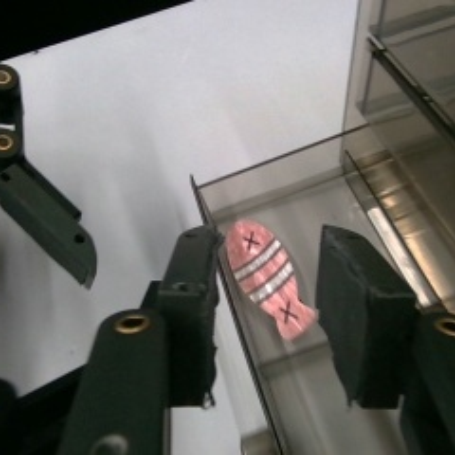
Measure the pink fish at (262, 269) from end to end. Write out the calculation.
True size ≈ 5.6 cm
Opposite edges: (239, 221), (296, 336)
Size in the image = √((296 - 239)² + (336 - 221)²) = 128 px
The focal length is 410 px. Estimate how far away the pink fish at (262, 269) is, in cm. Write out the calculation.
Depth = focal length × true size / size in the image = 410 × 5.6 / 128 = 17.9 cm
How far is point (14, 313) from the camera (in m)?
0.183
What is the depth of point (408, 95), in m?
0.131
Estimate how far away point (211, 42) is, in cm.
26.4
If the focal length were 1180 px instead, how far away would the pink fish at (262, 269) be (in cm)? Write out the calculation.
Depth = focal length × true size / size in the image = 1180 × 5.6 / 128 = 51.6 cm
